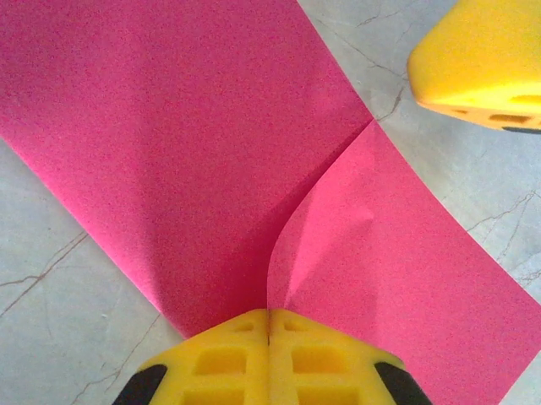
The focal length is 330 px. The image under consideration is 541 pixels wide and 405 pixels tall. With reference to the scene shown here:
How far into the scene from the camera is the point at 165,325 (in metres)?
0.085

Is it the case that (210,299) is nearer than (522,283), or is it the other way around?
(210,299)

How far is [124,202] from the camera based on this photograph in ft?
0.276

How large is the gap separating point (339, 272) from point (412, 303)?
3.3cm

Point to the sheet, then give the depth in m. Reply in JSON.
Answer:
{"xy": [170, 126], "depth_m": 0.090}

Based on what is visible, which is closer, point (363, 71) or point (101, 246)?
point (101, 246)

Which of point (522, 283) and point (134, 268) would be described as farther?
point (522, 283)

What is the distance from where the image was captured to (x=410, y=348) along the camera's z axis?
4.52 inches

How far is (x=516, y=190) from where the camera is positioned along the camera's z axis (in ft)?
0.491

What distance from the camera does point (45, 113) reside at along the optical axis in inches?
3.10

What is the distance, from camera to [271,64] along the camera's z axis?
0.105 m

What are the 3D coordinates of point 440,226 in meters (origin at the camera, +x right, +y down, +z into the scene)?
(0.067, 0.009, 0.126)

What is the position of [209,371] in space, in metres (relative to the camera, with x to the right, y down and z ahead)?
(-0.012, 0.037, 0.072)

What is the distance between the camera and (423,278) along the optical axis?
0.120 metres

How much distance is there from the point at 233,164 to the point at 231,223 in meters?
0.017

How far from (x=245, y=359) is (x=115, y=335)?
3.4 centimetres

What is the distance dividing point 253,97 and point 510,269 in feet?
0.438

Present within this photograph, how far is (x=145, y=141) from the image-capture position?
8.8cm
